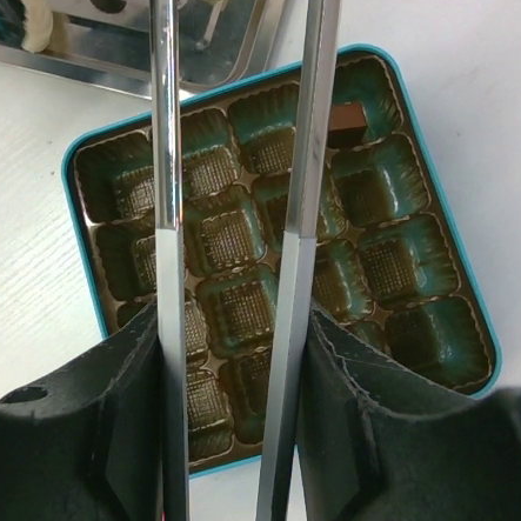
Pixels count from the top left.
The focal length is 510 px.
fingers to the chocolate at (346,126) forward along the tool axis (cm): 13.5
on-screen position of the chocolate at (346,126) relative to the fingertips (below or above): above
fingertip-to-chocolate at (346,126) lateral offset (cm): right: 5.8
